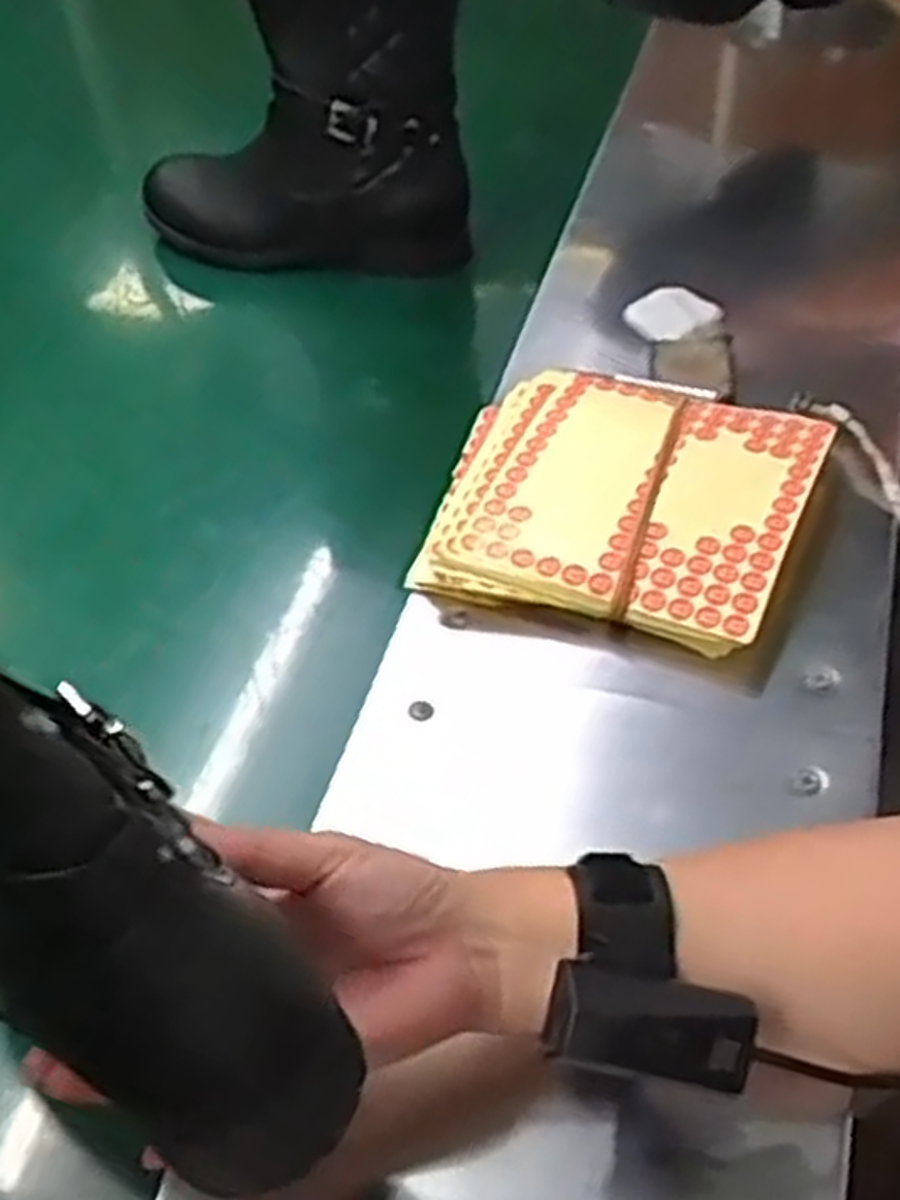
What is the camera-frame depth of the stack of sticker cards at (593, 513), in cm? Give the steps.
Opposite edges: (451, 475), (789, 553)
Actual span across the view ≈ 18.8 cm
Span in pixels = √((789 − 451)² + (553 − 475)²) = 347 px
Focal length ≈ 1240 px
Distance from the camera = focal length × actual span / span in pixels = 1240 × 18.8 / 347 = 67.2 cm
